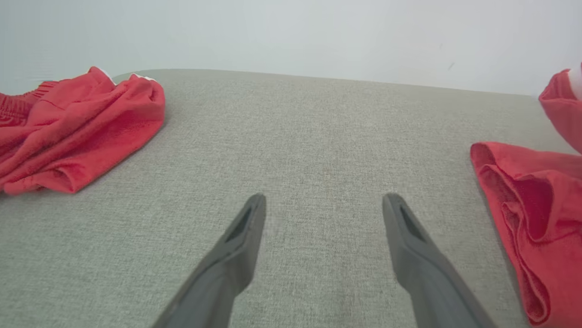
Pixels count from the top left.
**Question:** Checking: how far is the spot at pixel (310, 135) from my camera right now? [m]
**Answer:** 0.287 metres

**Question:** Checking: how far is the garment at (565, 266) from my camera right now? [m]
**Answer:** 0.157 metres

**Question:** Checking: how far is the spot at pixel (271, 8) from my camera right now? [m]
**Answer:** 0.578 metres

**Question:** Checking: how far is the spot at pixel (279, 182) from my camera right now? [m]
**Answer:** 0.234 metres

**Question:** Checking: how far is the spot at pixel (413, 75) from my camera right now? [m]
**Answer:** 0.602 metres

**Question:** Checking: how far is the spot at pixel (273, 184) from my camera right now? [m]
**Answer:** 0.232 metres

